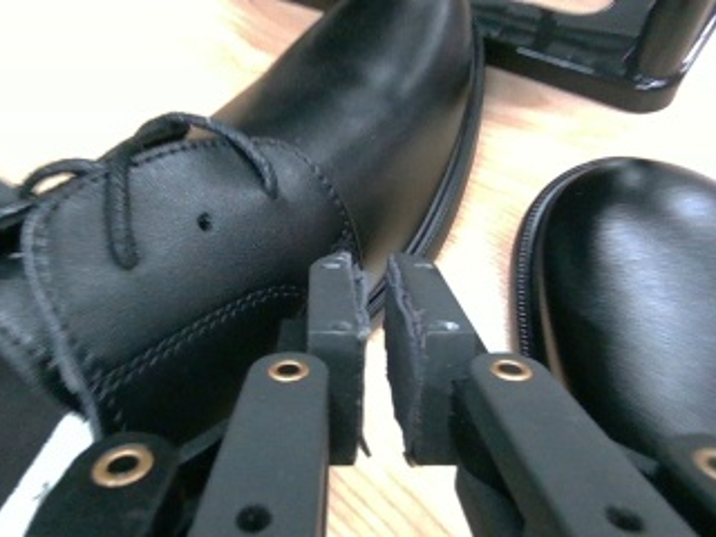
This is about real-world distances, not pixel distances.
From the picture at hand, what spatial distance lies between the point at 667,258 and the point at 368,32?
0.105 meters

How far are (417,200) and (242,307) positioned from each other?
0.083m

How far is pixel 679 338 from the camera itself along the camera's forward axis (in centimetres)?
11.2

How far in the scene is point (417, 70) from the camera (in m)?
0.148

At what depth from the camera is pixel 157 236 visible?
97 mm

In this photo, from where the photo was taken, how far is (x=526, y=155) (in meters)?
0.195

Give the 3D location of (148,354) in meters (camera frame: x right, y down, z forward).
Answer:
(-0.041, 0.017, 0.093)

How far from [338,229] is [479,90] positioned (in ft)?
0.350

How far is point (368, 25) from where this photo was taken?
0.500 feet

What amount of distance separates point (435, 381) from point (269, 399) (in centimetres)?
2.7

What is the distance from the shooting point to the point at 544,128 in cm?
19.9

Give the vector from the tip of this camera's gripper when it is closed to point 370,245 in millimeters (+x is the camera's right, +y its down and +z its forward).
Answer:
(1, -13, 21)

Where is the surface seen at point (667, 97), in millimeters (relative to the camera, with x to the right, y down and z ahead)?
(117, -65, 189)

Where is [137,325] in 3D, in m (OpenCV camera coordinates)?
(-0.043, 0.011, 0.092)

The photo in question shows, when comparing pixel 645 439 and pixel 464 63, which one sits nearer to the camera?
pixel 645 439

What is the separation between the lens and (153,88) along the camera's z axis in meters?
0.257

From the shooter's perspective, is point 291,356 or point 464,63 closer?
point 291,356

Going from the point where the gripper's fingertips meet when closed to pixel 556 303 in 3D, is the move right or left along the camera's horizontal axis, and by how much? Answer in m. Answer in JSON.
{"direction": "right", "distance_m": 0.050}

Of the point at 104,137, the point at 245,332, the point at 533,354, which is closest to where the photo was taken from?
the point at 245,332

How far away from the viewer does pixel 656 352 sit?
11.3 centimetres

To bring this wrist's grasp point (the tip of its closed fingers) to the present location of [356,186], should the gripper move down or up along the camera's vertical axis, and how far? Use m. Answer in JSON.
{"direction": "up", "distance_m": 0.027}

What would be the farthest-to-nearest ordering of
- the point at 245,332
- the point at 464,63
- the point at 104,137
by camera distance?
the point at 104,137 > the point at 464,63 > the point at 245,332

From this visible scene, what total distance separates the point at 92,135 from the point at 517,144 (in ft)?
0.697

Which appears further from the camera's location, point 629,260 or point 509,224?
point 509,224

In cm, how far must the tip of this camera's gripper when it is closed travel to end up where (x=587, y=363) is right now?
5.7

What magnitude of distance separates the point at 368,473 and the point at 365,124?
0.350ft

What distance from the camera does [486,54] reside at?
0.215 meters
